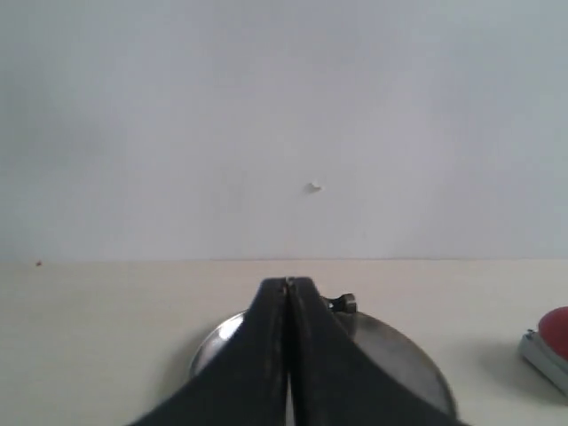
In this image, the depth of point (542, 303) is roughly sixty-two centimetres.
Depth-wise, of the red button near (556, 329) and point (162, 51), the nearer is the red button near (556, 329).
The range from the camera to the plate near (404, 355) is forty-nine centimetres.
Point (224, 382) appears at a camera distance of seven centimetres.
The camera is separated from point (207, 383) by seven centimetres.
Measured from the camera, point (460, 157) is sixty-seven centimetres away.
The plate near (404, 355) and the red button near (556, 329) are sixteen centimetres apart.
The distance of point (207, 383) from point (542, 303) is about sixty-eight centimetres.
